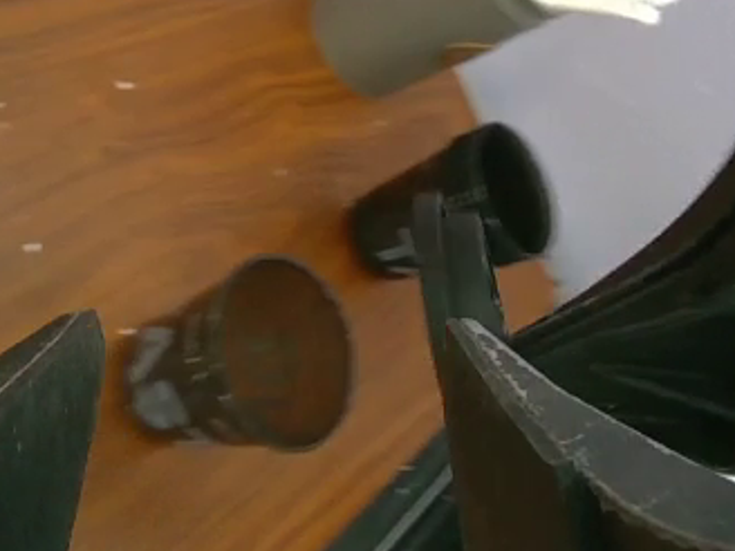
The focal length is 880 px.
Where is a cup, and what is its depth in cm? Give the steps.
Location: (249, 361)
Edges: (135, 352), (350, 352)
Size in the image = 350 - 135 = 215 px
Real size ≈ 10.5 cm
Distance from the camera = focal length * real size / size in the image = 880 * 10.5 / 215 = 43.0 cm
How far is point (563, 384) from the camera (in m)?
0.276
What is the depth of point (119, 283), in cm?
44.8
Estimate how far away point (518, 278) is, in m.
0.746
